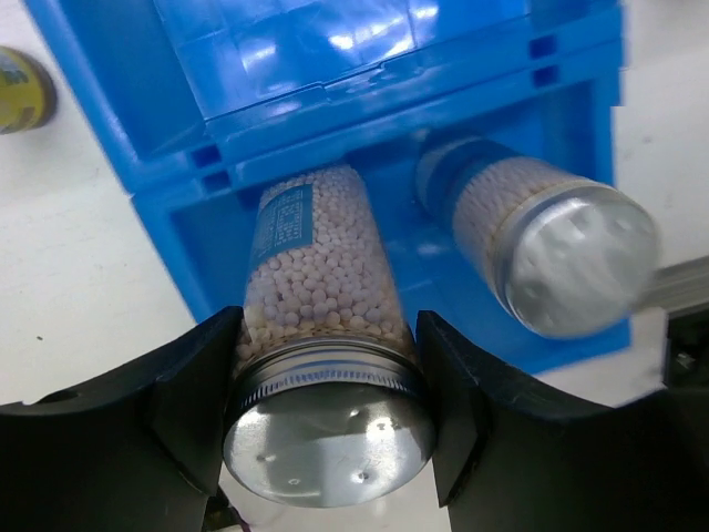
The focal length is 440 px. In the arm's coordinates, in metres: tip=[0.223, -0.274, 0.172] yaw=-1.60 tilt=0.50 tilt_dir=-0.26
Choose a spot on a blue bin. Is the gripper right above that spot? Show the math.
Blue bin: pixel (213, 99)
Where the gripper would land: (330, 319)
Gap right in the picture ≈ -0.057 m
Gap up in the picture ≈ 0.066 m
Picture right, in the arm's axes = (cos(yaw), sin(yaw)) = (cos(-1.60), sin(-1.60)) = (-0.029, -1.000)
Picture up, in the arm's axes = (-sin(yaw), cos(yaw)) = (1.000, -0.029)
Move = gap right × picture right + gap up × picture up = -0.057 × (-0.029, -1.000) + 0.066 × (1.000, -0.029) = (0.068, 0.055) m
Goal = tip + move = (0.223, -0.274) + (0.068, 0.055) = (0.291, -0.219) m
Distance to move = √(0.068² + 0.055²) = 0.087 m
Lined up (within 0.02 m)? 0.087 ≥ 0.02, so no
